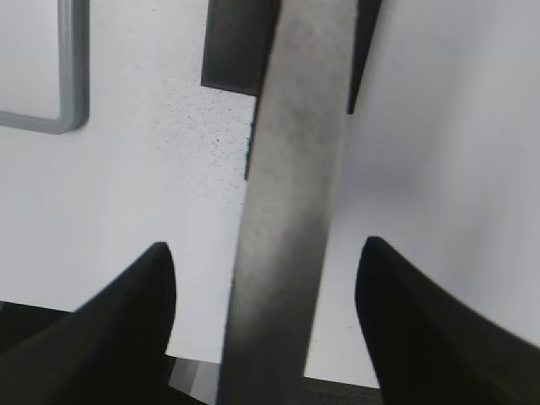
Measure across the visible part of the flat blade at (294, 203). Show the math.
Actual span ≈ 1.6 cm
Edge pixels: (246, 196), (328, 208)
Apparent span = sqrt((328 - 246)^2 + (208 - 196)^2) = 83 px
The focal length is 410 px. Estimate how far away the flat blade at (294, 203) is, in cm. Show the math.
Depth = focal length * actual span / apparent span = 410 * 1.6 / 83 = 7.9 cm
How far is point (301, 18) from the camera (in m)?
0.074
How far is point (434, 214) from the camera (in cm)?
24.1
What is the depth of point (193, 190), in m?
0.238
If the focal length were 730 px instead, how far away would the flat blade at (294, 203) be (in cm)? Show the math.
Depth = focal length * actual span / apparent span = 730 * 1.6 / 83 = 14.1 cm
